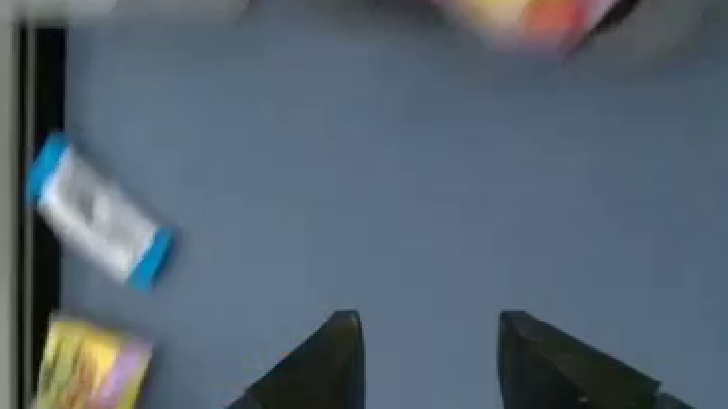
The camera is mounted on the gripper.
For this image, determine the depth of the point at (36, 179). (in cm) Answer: about 35.6 cm
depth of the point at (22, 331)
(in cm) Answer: about 35.7 cm
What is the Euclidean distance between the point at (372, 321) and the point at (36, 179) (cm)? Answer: about 21.3 cm
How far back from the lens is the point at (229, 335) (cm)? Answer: about 30.4 cm
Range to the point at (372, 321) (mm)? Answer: about 274 mm
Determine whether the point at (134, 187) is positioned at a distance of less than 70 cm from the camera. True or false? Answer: true
